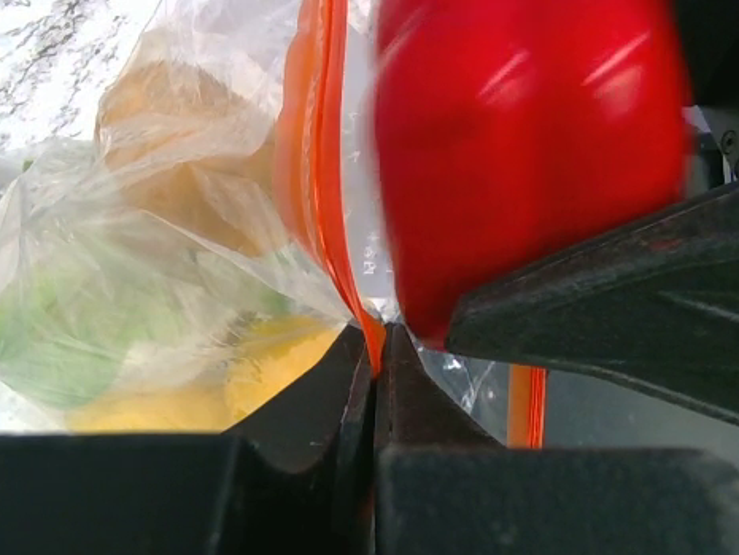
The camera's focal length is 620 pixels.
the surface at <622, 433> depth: 57.3 centimeters
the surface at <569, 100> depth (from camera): 9.7 centimeters
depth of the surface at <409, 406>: 9.1 centimeters
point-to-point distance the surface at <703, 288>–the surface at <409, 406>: 4.7 centimeters
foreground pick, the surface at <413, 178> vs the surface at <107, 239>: the surface at <413, 178>
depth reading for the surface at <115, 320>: 27.9 centimeters
